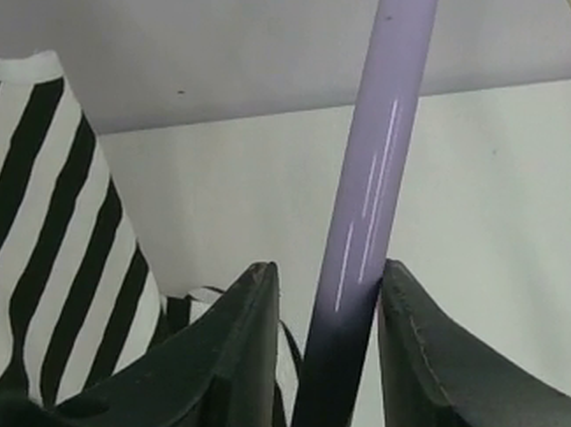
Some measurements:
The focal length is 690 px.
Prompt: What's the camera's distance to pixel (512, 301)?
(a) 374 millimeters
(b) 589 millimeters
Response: b

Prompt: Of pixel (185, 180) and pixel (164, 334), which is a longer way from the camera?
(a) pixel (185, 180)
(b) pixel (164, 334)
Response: a

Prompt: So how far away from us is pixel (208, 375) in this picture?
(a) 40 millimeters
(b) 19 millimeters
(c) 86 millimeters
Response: c

